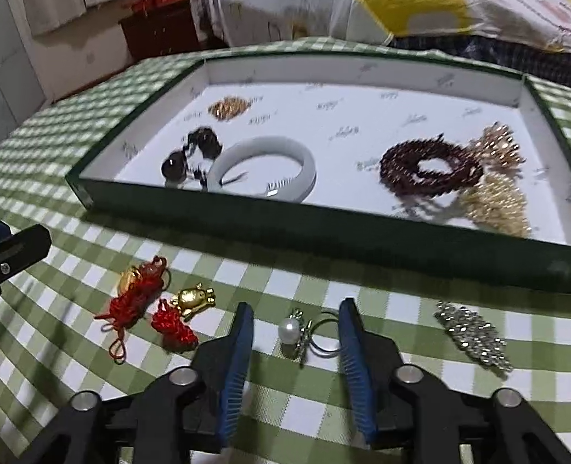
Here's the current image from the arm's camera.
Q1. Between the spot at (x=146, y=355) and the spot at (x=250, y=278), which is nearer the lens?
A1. the spot at (x=146, y=355)

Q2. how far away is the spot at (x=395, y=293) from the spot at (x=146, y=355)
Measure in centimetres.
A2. roughly 12.1 centimeters

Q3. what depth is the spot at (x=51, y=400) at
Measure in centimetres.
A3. roughly 12.7 centimeters

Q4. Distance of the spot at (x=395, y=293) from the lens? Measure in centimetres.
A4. roughly 14.8 centimeters

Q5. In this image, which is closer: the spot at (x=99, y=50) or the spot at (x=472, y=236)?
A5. the spot at (x=472, y=236)

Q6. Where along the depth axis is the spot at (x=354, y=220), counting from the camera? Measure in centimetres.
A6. roughly 13.9 centimeters

